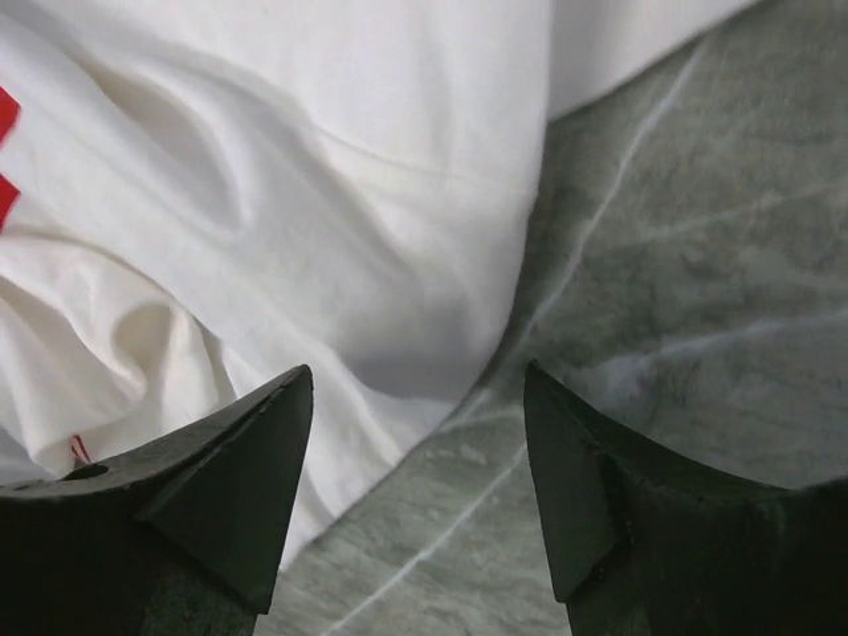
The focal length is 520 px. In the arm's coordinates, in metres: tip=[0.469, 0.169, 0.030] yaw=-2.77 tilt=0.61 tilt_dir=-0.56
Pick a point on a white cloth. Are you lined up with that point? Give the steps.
White cloth: pixel (266, 186)
Spot straight below the gripper: (434, 359)
Gap right in the picture ≈ -0.054 m
Gap up in the picture ≈ 0.050 m
Picture right, in the arm's axes = (cos(yaw), sin(yaw)) = (cos(-2.77), sin(-2.77)) = (-0.932, -0.363)
Picture up, in the arm's axes = (-sin(yaw), cos(yaw)) = (0.363, -0.932)
Move = gap right × picture right + gap up × picture up = -0.054 × (-0.932, -0.363) + 0.050 × (0.363, -0.932) = (0.068, -0.027) m
New position = tip + move = (0.469, 0.169) + (0.068, -0.027) = (0.537, 0.142) m
Length of the move = √(0.068² + (-0.027)²) = 0.073 m
Lined up (within 0.02 m)? 0.073 ≥ 0.02, so no
